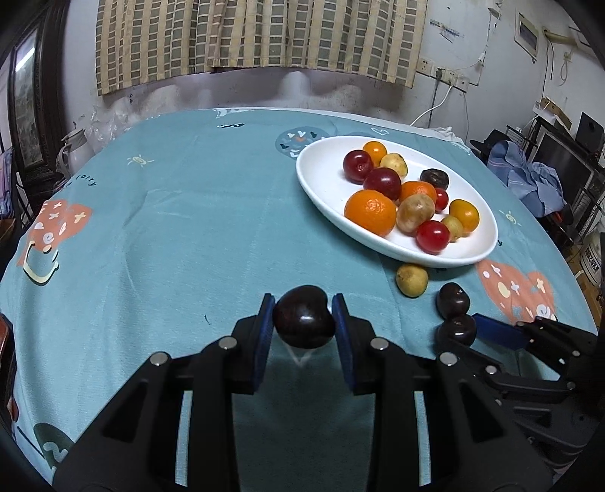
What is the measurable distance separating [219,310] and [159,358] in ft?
0.28

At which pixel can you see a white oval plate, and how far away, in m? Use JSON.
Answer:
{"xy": [325, 182], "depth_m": 0.264}

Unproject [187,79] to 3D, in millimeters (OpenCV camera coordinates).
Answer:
(-512, -714, 757)

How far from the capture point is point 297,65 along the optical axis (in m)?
0.76

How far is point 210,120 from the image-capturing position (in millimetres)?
419

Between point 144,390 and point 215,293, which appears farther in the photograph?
point 215,293

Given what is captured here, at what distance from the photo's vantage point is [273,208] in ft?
0.76

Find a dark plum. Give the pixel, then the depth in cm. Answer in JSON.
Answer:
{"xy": [303, 316], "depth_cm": 10.4}

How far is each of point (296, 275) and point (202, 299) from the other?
0.238 ft

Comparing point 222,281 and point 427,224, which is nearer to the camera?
point 222,281

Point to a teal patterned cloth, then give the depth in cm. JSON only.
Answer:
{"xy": [170, 227], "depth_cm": 19.5}

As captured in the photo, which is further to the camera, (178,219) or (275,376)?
(178,219)

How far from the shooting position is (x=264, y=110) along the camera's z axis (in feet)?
1.57

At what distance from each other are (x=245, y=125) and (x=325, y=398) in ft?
1.41

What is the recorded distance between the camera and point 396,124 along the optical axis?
21.03 inches

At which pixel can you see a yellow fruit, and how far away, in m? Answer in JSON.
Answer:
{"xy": [411, 279], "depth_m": 0.163}

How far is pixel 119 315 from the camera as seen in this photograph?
4.91 inches

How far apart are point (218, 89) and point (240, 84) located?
10.3cm

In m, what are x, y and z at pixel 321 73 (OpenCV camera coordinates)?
(0.083, -0.717, 0.814)

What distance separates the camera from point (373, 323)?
15.3 centimetres

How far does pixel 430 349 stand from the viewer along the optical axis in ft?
0.45
